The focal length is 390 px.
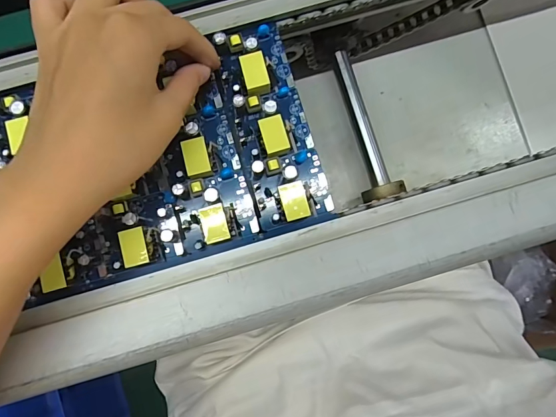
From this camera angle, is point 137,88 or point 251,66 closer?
point 137,88

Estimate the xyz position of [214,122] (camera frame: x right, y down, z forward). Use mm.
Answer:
(-41, -55, 244)

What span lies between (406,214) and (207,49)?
153mm

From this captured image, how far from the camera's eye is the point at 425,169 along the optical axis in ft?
1.177

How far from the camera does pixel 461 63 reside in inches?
14.57

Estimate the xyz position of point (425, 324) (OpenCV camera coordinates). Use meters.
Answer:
(0.132, 0.105, 0.363)

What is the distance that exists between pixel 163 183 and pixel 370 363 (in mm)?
251

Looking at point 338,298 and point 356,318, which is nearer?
point 338,298

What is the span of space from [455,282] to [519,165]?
0.567ft

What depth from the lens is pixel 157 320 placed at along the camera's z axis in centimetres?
21.8

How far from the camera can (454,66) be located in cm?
36.9

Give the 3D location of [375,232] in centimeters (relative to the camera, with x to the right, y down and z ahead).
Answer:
(5.7, 1.4, 23.4)

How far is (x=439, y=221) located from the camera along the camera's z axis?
0.774 ft

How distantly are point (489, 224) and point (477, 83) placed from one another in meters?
0.194

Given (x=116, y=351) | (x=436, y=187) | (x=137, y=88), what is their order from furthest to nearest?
(x=436, y=187) > (x=116, y=351) > (x=137, y=88)

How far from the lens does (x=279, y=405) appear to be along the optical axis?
0.338 m

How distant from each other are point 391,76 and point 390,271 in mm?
207

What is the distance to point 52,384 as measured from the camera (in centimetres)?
21.2

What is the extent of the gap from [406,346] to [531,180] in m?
0.185

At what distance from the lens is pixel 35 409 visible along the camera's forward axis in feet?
1.910

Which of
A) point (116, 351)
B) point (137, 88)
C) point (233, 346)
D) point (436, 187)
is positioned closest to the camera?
point (137, 88)

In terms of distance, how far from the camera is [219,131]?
24.4 centimetres

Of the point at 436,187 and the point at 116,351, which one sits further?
the point at 436,187
